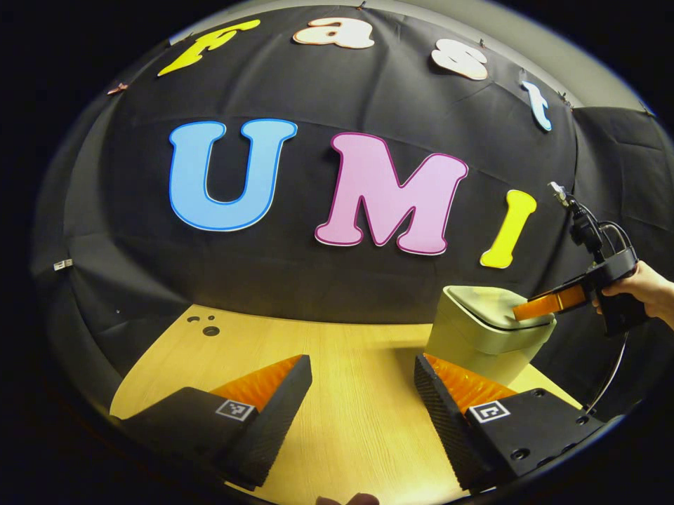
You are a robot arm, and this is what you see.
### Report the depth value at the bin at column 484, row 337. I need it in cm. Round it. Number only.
25

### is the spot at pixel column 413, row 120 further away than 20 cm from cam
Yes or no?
yes

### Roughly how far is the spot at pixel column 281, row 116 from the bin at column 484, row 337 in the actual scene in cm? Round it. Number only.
61

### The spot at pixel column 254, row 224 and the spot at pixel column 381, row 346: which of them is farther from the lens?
spot at pixel column 381, row 346

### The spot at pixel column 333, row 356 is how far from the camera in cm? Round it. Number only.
52

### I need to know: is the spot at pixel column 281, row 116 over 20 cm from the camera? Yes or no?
yes

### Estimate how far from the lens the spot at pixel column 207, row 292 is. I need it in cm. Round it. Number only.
60

